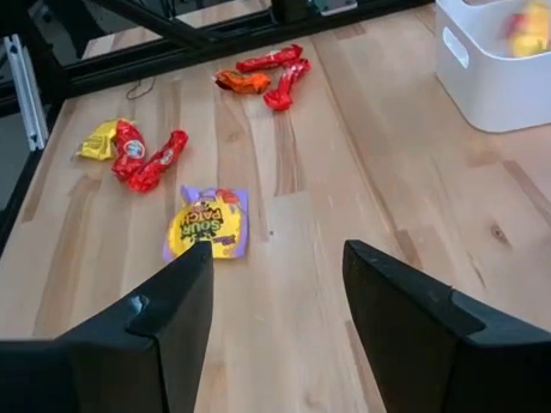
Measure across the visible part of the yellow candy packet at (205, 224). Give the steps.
Actual span ≈ 6.9 cm
Edges: (170, 224), (247, 224)
Span in pixels = 247 − 170 = 77 px
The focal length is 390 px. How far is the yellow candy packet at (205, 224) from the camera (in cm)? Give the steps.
Depth = focal length × actual span / span in pixels = 390 × 6.9 / 77 = 34.9 cm
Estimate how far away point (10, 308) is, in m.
0.348
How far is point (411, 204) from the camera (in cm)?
32.4
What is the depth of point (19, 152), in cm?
52.5
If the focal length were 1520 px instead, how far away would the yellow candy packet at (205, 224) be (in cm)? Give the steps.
Depth = focal length × actual span / span in pixels = 1520 × 6.9 / 77 = 136.2 cm
